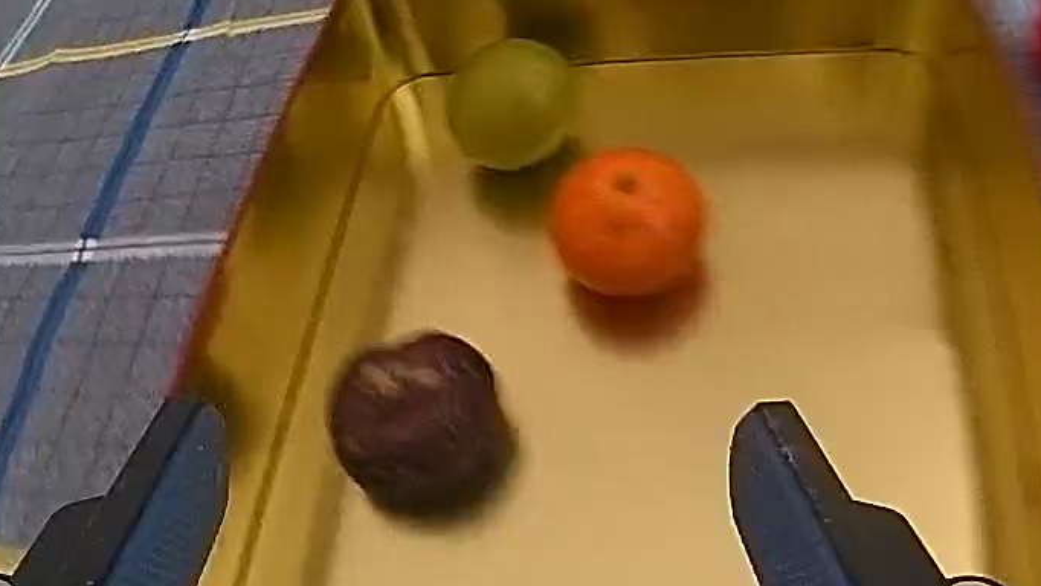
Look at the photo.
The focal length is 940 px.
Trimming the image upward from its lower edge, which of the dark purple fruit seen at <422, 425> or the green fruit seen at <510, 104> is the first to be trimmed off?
the dark purple fruit
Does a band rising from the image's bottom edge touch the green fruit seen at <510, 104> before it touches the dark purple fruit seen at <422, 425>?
no
